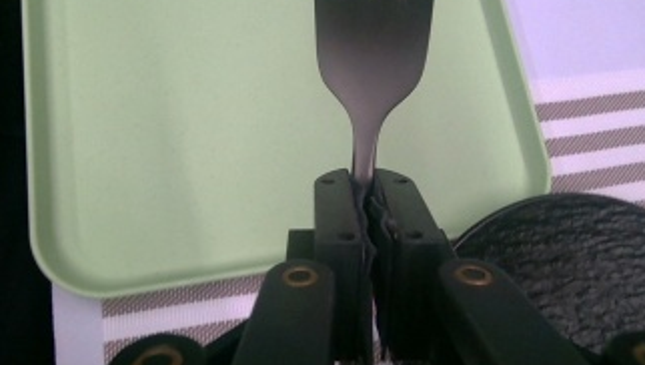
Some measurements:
Q: How far back is the light green tray at column 199, row 89 relative to the dark metal fork at column 375, row 31, as seen by the camera? Roughly is fine. Use a full sentence.
A: Compared with the dark metal fork at column 375, row 31, the light green tray at column 199, row 89 is farther from the lens by 137 mm.
